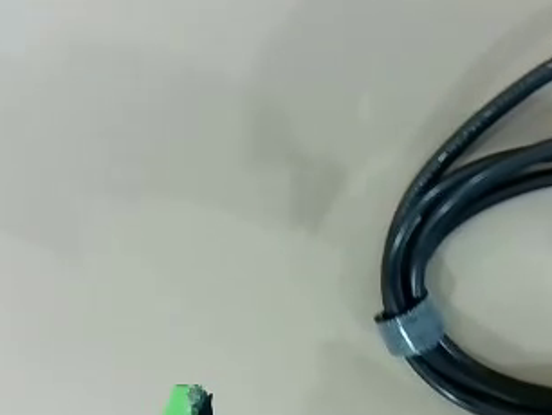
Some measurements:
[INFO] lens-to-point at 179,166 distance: 0.203 metres.
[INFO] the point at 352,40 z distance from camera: 0.191 metres.
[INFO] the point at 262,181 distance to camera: 0.201 metres.
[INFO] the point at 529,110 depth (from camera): 0.189 metres.
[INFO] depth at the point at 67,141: 0.205 metres.
